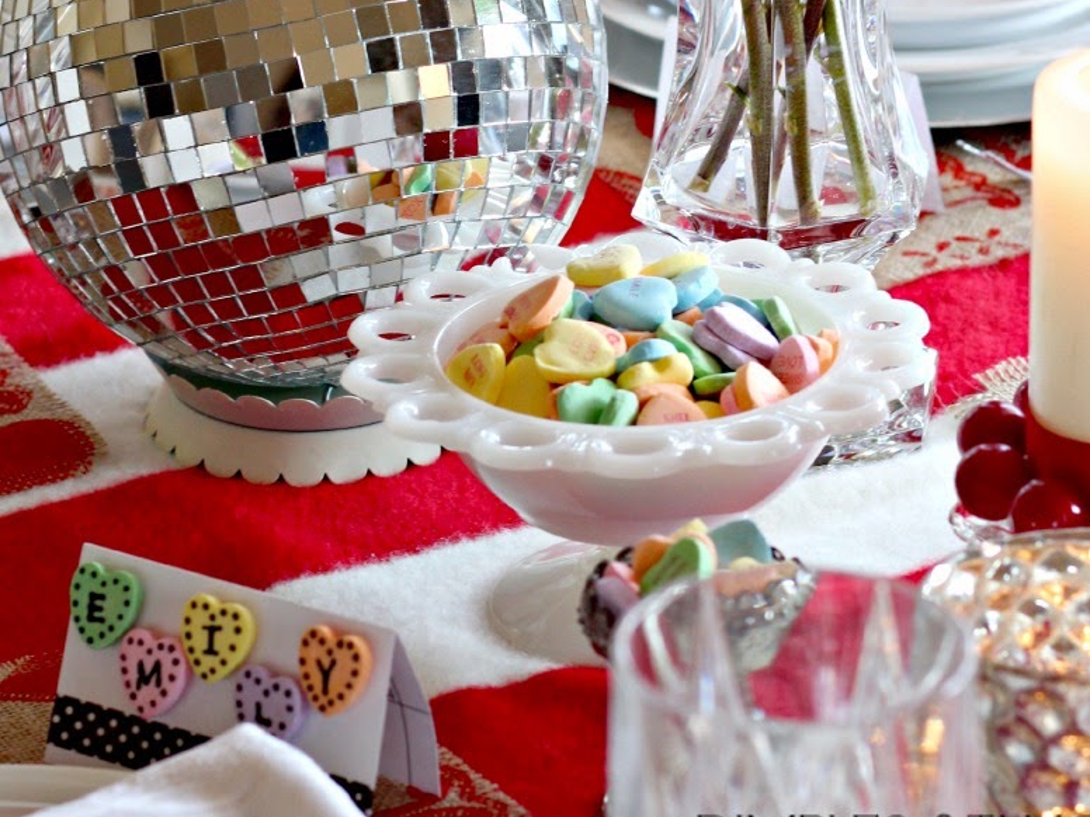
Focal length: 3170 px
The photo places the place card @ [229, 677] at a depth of 95.7 centimetres.
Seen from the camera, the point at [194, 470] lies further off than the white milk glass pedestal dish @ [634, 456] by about 18.7 centimetres.
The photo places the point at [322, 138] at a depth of 105.9 centimetres.
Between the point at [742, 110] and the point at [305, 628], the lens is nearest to the point at [305, 628].
